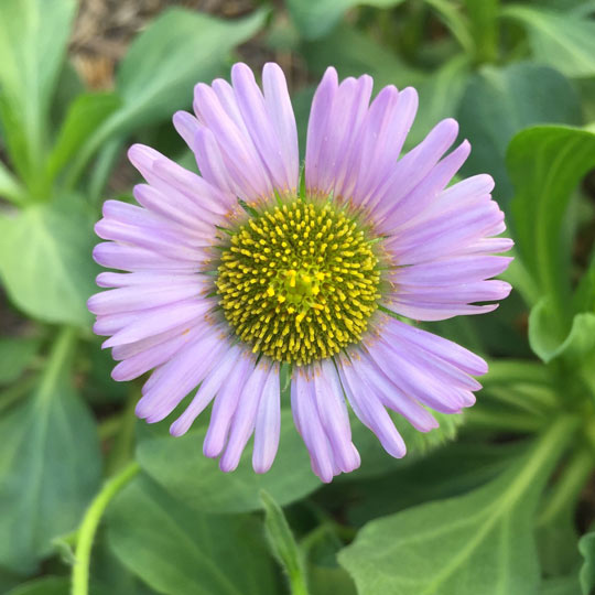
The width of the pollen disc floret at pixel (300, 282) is 16 millimetres.
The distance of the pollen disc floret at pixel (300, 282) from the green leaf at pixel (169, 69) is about 45 millimetres.
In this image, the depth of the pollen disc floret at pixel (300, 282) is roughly 112 millimetres.
